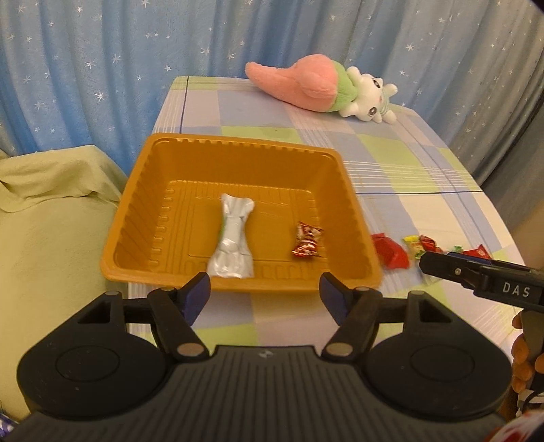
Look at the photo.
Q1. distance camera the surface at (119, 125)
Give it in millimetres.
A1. It's 684mm away.

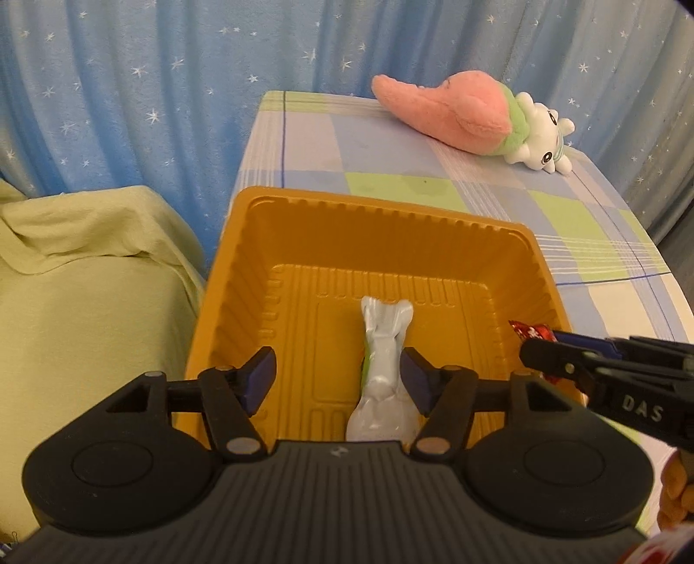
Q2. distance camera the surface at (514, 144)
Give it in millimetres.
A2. It's 423mm away.

